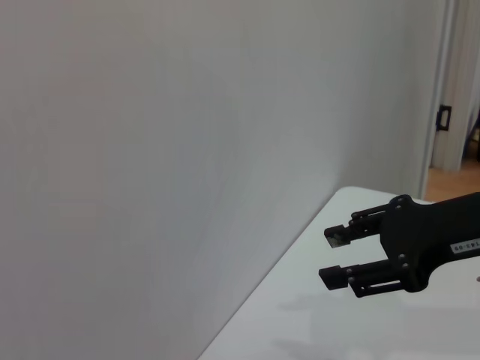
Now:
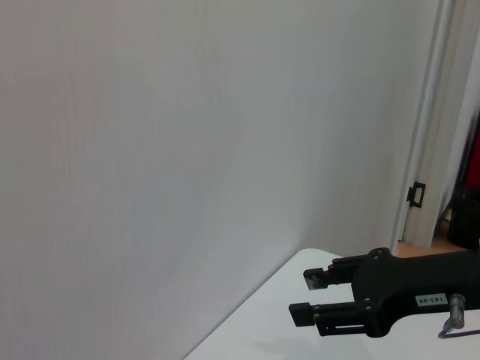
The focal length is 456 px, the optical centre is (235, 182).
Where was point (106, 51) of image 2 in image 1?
[155, 29]
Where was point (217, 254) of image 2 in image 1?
[266, 204]
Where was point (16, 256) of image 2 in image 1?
[105, 228]
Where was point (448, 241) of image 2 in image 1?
[477, 162]
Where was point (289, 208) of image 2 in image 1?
[325, 152]
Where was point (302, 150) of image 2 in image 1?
[334, 93]
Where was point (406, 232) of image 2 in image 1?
[435, 157]
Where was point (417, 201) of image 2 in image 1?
[444, 124]
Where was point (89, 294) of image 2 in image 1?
[165, 252]
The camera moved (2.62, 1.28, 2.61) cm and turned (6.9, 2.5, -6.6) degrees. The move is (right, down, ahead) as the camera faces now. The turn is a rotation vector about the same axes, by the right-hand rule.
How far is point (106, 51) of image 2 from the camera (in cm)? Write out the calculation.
Same point in image 1: (155, 29)
Lens distortion: small
Corrected for the turn = (155, 29) rotated by (-6.9, -2.5, 6.6) degrees = (152, 78)
Shift in x = 152 − 106 = 46 px
Pixels from centre = 152 − 235 = -83 px
Depth = (focal length × move right − pixels from centre × move ahead) / shift = (456 × 2.62 − (-83) × 2.61) / 46 = (1194.72 − (-216.63)) / 46 = 1411.35 / 46 = 30.7 cm
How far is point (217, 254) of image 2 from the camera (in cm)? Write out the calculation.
Same point in image 1: (266, 204)
Lens distortion: small
Corrected for the turn = (266, 204) rotated by (-6.9, -2.5, 6.6) degrees = (240, 262)
Shift in x = 240 − 217 = 23 px
Pixels from centre = 240 − 235 = 5 px
Depth = (focal length × move right − pixels from centre × move ahead) / shift = (456 × 2.62 − 5 × 2.61) / 23 = (1194.72 − 13.05) / 23 = 1181.67 / 23 = 51.4 cm
